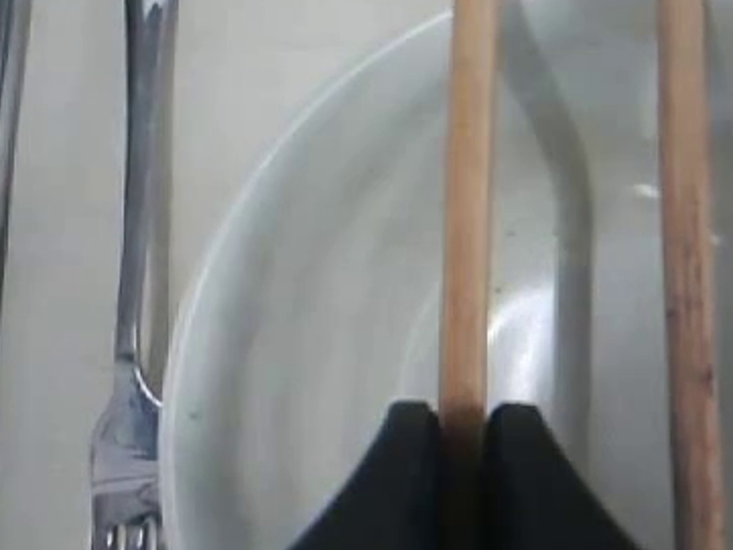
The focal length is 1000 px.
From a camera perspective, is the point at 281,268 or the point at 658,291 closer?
the point at 281,268

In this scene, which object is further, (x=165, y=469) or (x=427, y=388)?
(x=427, y=388)

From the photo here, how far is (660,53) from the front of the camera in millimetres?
143

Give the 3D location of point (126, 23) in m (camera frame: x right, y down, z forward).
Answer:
(-0.053, -0.056, 0.223)

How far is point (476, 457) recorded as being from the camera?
11.5 centimetres

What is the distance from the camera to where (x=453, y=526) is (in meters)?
0.114

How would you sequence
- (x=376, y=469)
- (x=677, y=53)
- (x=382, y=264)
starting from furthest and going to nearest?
(x=382, y=264) > (x=677, y=53) > (x=376, y=469)

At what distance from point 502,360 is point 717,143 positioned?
0.178 feet

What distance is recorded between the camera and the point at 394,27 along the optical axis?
0.204 metres

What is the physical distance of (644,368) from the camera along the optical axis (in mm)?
178

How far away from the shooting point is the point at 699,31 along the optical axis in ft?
0.452

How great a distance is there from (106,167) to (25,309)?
0.035m

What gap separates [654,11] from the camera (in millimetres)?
140

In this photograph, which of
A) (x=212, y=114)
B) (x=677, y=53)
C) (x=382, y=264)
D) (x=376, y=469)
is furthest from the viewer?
(x=212, y=114)

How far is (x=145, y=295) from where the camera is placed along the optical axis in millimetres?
213

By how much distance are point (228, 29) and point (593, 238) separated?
92 mm

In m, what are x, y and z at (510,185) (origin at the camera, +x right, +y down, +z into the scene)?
(0.026, -0.016, 0.177)

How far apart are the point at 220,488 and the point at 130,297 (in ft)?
0.240

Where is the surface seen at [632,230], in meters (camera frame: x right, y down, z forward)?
(0.049, -0.008, 0.180)

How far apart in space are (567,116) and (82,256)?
0.368 feet

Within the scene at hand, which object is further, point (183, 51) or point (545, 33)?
point (183, 51)

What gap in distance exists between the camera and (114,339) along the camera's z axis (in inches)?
8.46

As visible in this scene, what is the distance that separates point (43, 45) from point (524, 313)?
0.126 metres
